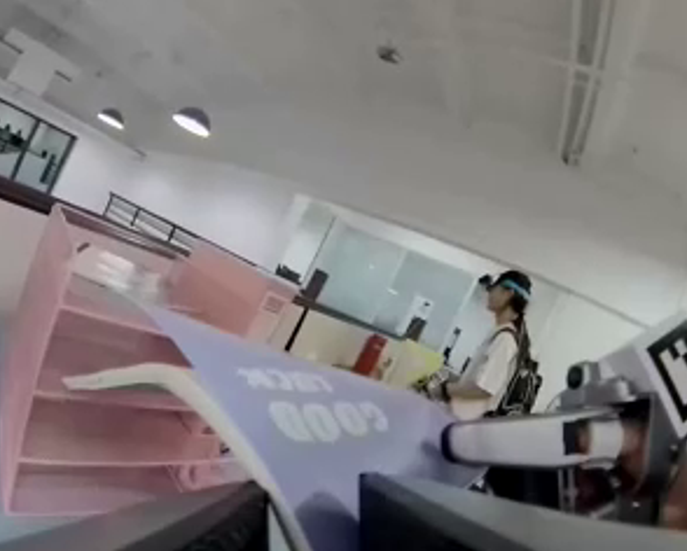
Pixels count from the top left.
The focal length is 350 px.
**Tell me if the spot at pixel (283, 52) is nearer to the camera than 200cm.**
no

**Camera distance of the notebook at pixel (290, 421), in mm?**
113mm

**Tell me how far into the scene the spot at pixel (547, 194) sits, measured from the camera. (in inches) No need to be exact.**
138in

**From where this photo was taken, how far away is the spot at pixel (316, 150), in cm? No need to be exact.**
457cm

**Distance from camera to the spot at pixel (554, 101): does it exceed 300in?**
no

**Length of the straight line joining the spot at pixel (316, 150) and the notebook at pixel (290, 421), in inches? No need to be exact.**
189in

